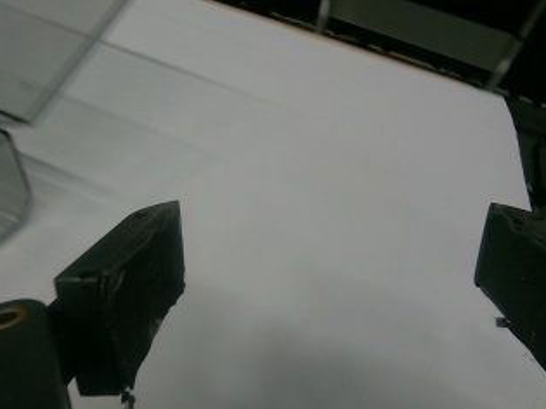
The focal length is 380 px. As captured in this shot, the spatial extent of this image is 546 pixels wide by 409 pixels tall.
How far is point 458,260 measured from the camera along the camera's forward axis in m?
0.20

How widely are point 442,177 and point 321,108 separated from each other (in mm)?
104

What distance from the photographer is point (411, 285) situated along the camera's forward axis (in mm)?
186

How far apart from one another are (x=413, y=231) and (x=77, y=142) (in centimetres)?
19.8

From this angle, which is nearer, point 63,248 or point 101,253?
point 101,253

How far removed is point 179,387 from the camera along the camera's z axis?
0.14m

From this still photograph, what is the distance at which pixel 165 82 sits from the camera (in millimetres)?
279

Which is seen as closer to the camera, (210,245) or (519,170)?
(210,245)

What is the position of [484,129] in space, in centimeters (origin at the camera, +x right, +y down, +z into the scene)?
(18.3, -6.5, 31.5)

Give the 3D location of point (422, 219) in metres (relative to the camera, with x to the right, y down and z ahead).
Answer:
(0.089, 0.009, 0.221)

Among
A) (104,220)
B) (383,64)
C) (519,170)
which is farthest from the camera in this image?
(383,64)

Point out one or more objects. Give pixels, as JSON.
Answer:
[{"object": "lid", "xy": [21, 51]}]

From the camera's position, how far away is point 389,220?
0.708ft

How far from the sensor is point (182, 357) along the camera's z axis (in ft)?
0.47

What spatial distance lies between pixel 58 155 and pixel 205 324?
128 millimetres

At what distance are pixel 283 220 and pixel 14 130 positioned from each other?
0.519 feet

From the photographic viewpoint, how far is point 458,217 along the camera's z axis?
22.8cm

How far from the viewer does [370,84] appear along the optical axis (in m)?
0.34
